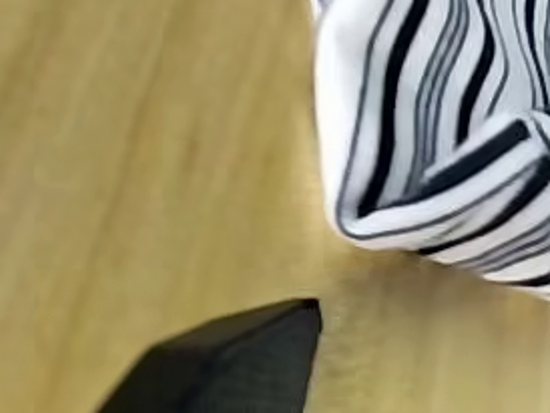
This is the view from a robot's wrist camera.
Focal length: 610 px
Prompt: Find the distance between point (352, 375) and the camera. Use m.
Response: 0.13 meters

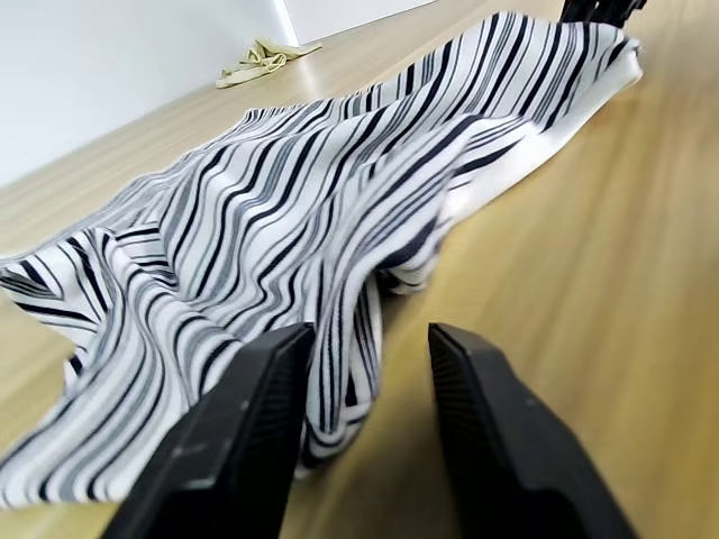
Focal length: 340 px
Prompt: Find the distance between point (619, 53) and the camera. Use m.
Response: 0.18 meters

